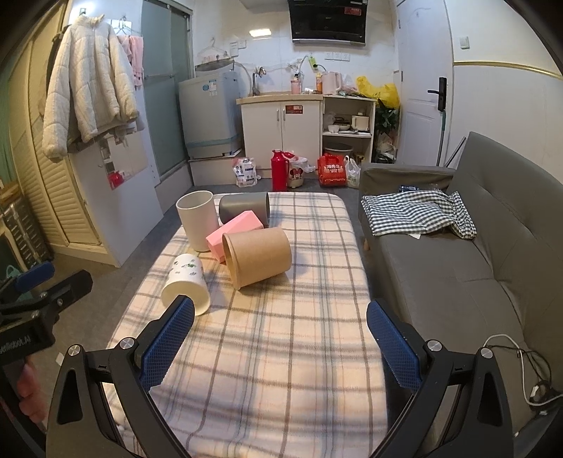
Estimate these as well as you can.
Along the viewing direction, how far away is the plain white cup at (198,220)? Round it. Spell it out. thirty-six centimetres
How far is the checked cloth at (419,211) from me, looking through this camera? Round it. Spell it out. seventy-eight centimetres
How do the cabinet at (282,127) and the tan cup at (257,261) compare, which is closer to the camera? the tan cup
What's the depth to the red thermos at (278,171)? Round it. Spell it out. one hundred sixty-three centimetres
